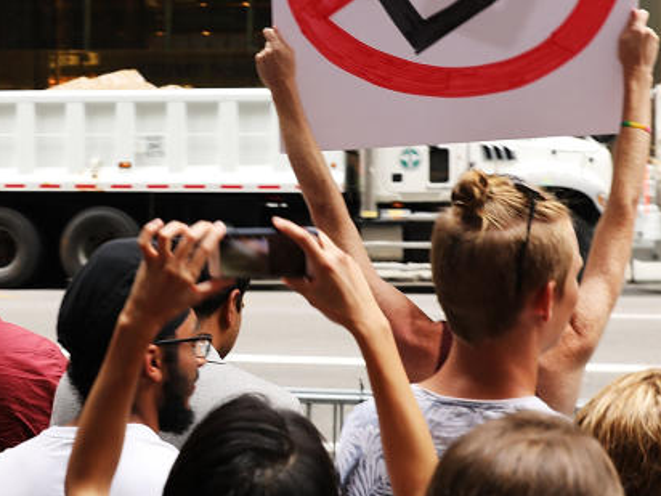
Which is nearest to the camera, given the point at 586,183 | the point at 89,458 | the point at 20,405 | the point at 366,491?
the point at 89,458

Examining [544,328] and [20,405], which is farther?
[20,405]

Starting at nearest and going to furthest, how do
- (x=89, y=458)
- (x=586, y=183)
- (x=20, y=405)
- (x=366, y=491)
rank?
(x=89, y=458) < (x=366, y=491) < (x=20, y=405) < (x=586, y=183)

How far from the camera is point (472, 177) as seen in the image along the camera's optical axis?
2.49 meters

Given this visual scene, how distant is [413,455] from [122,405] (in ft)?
1.39

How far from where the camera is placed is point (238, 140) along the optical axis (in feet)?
54.8

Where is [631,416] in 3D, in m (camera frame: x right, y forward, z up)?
(0.56, 2.60, -0.31)

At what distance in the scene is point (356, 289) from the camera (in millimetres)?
1953

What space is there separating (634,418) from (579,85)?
722 millimetres

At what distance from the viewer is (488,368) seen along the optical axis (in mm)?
2488

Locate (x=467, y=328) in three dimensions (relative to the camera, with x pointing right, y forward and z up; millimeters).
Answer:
(247, 2485, -145)

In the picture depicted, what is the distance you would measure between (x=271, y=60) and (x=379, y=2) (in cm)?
26

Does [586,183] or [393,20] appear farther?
[586,183]

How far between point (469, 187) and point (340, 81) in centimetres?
51

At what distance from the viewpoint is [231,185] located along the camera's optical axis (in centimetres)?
1664

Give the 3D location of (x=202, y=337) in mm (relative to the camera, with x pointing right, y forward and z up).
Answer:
(-233, 2426, -163)

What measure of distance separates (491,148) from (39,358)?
12892 mm

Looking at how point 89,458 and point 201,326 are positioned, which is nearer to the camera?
point 89,458

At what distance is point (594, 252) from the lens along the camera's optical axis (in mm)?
2838

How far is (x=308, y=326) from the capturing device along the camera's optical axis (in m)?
13.6

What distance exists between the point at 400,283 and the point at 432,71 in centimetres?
1441

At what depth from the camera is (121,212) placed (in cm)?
1682

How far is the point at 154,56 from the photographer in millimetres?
25799
